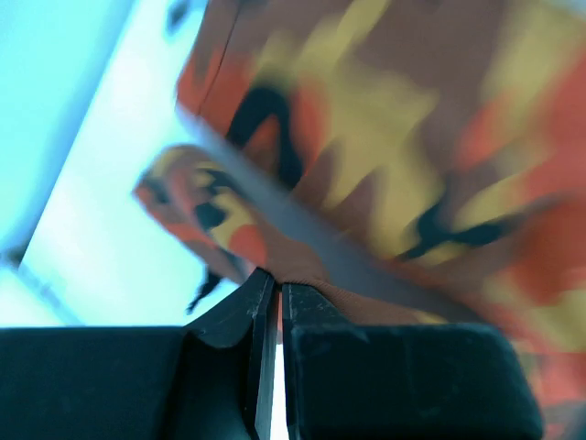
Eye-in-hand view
[request] I need to know if the point at [368, 98] is closer than 40cm to the camera. Answer yes or no.
[reply] Yes.
[request] Which one is more in the foreground, the point at [15, 290] or the point at [253, 76]?
[reply] The point at [253, 76].
[request] Guess how far the point at [526, 125] is from the lens. Use centimeters.
[reply] 19.4cm.
[request] Which sits in front relative to the camera, the point at [51, 30] or the point at [483, 129]?
[reply] The point at [483, 129].
[request] camera to the point at [176, 286] distance pls
Use centimeters.
[reply] 32.4cm.
[request] The point at [483, 129] from the point at [15, 290], distance in centimeters?
[reply] 49.3cm.
